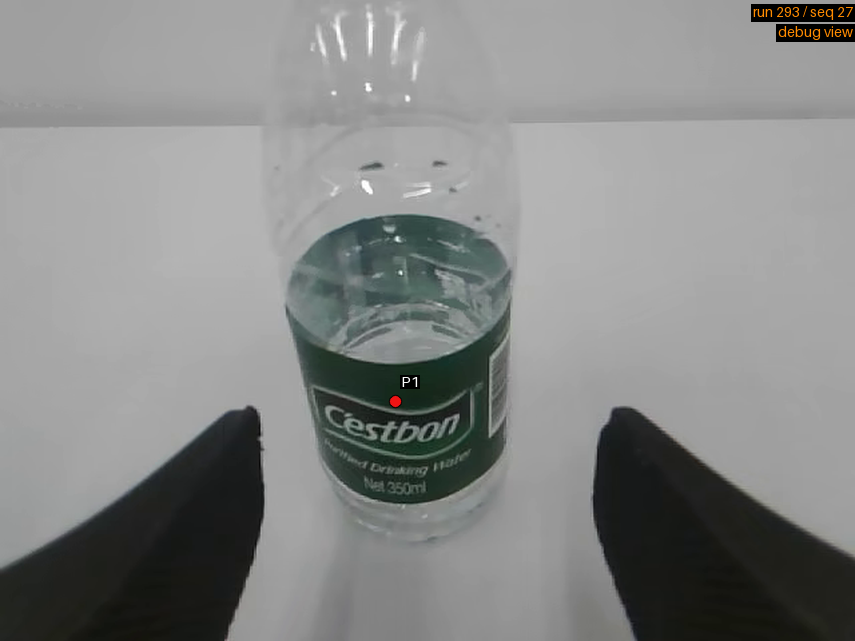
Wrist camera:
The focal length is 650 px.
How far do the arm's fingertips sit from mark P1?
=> 3.3 cm
